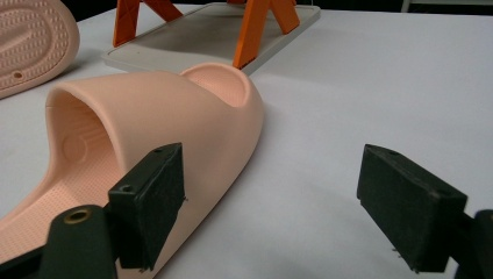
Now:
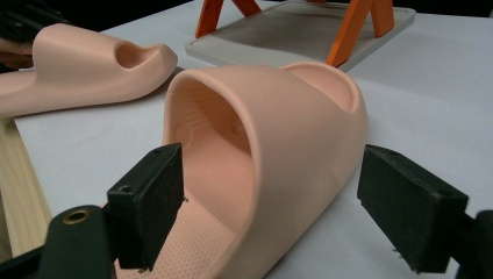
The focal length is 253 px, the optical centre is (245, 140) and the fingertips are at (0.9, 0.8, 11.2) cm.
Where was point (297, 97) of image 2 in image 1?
[177, 98]
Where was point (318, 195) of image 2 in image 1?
[209, 188]
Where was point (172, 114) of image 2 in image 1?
[56, 128]
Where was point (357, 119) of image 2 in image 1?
[248, 113]
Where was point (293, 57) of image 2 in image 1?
[208, 59]
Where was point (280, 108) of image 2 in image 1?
[155, 112]
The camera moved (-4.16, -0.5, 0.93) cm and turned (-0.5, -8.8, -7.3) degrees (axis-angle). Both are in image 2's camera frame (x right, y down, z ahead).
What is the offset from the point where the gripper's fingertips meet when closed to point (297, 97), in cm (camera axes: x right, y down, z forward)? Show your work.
Same point in image 1: (177, 98)
Lens distortion: small
Corrected for the turn = (177, 98) rotated by (0.5, 8.8, 7.3) degrees = (223, 91)
Parallax in x = 223 - 297 = -74 px
Pixels from centre = 223 - 245 = -22 px
Depth = (focal length * move right - pixels from centre * move ahead) / parallax = (253 * (-4.16) - (-22) * 0.93) / (-74) = (-1052.48 - (-20.46)) / (-74) = -1032.02 / (-74) = 13.9 cm
Right of the camera = (x - centre x) * depth / focal length = (297 - 245) * 13.9 / 253 = 2.9 cm
Down from the camera = (y - centre y) * depth / focal length = (97 - 140) * 13.9 / 253 = -2.4 cm
From the fingertips = (right, down, depth) - fingertips = (2.9, -2.4, 13.9) - (0.9, 0.8, 11.2) = (2.0, -3.2, 2.7) cm
Would closing now pinch that exact spot? no
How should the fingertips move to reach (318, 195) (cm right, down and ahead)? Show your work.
Same point in image 1: (209, 188)
Lens distortion: small
Corrected for the turn = (209, 188) rotated by (0.5, 8.8, 7.3) degrees = (242, 183)
Parallax in x = 242 - 318 = -76 px
Pixels from centre = 242 - 245 = -3 px
Depth = (focal length * move right - pixels from centre * move ahead) / parallax = (253 * (-4.16) - (-3) * 0.93) / (-76) = (-1052.48 - (-2.79)) / (-76) = -1049.69 / (-76) = 13.8 cm
Right of the camera = (x - centre x) * depth / focal length = (318 - 245) * 13.8 / 253 = 4.0 cm
Down from the camera = (y - centre y) * depth / focal length = (195 - 140) * 13.8 / 253 = 3.0 cm
From the fingertips = (right, down, depth) - fingertips = (4.0, 3.0, 13.8) - (0.9, 0.8, 11.2) = (3.1, 2.2, 2.6) cm
Would closing now pinch that exact spot? no
